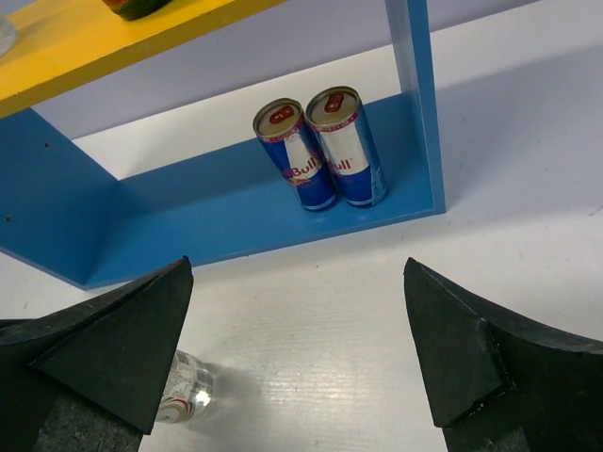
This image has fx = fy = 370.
Q1. Depth ordering question: the spot at pixel [363, 206] in front of the spot at pixel [89, 361] relative to the camera? Return JSON.
A1. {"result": false}

Q2. Tell me how far into the scene the cans at [312, 172] sits, measured from the camera. Measure in cm. Return JSON.
A2. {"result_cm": 39.4}

Q3. Which is farther out, the spot at pixel [498, 368] or the spot at pixel [388, 299]? Return JSON.
A3. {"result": "spot at pixel [388, 299]"}

Q4. is the spot at pixel [295, 185] behind the spot at pixel [79, 258] depth-wise
Return JSON.
A4. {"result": false}

Q5. Compute the norm of the vector from the spot at pixel [252, 140] to the cans at [312, 172]. Measure in cm. Return JSON.
A5. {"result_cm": 21.6}

Q6. For this image, determine the depth of the spot at pixel [252, 140]. Measure in cm. Return JSON.
A6. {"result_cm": 57.4}

Q7. Calculate the distance from the spot at pixel [295, 185] to the spot at pixel [89, 361]. Measure in cm. Return JSON.
A7. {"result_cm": 33.7}

